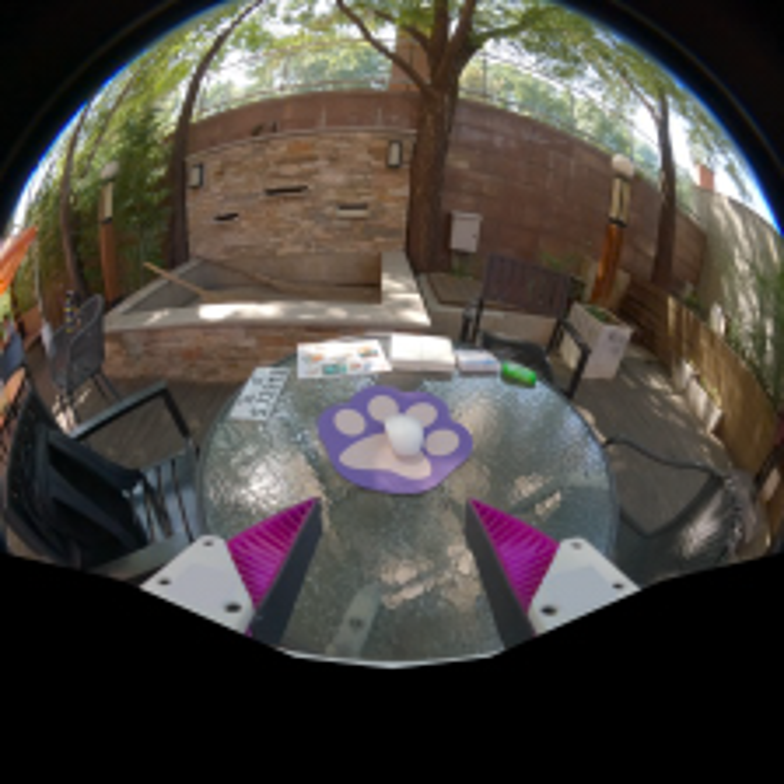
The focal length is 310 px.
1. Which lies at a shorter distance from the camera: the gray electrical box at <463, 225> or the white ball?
the white ball
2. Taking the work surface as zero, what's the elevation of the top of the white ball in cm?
4.9 cm
